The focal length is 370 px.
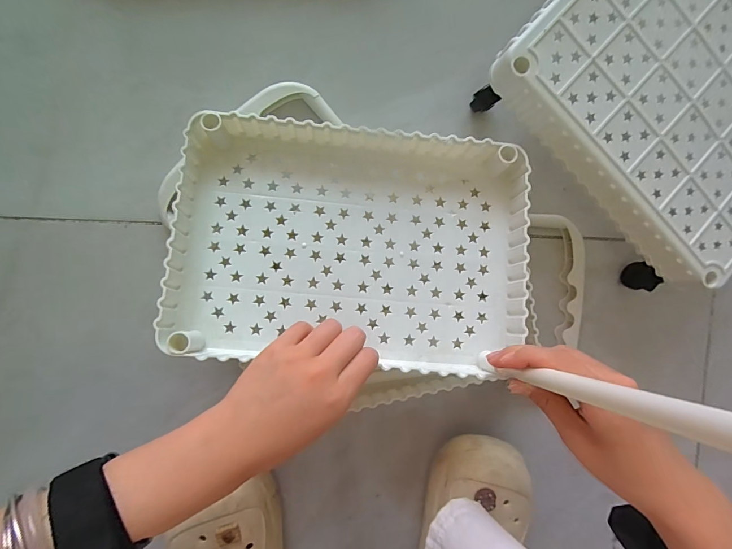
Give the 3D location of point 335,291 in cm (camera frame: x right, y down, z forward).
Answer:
(-2.6, 1.5, 31.8)

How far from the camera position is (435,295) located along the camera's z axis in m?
0.324

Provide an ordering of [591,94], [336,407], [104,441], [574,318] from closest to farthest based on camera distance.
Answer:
[336,407]
[591,94]
[104,441]
[574,318]

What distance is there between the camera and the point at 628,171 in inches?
11.86

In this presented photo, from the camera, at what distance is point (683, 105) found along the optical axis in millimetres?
303

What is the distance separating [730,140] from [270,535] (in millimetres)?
543

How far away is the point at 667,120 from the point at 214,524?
1.681 feet

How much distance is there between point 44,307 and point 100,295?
54 mm

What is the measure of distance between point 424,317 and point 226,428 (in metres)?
0.176

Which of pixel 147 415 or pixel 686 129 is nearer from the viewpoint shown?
pixel 686 129

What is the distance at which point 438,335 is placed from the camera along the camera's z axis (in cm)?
32.0

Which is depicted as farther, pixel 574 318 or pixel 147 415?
pixel 574 318

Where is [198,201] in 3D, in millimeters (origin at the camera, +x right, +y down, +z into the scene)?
(-145, -63, 317)

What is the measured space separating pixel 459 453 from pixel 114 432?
1.077 ft

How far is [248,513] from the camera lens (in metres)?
0.327

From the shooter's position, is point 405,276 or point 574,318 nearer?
point 405,276

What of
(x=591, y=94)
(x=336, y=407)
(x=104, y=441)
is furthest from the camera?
(x=104, y=441)

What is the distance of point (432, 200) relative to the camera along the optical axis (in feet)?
1.100

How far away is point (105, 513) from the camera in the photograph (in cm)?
18.0

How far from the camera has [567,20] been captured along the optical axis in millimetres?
288

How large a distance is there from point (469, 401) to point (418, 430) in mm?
64

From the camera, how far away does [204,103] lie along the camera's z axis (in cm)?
34.9

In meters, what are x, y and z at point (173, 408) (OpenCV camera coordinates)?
(-0.187, 0.130, 0.355)
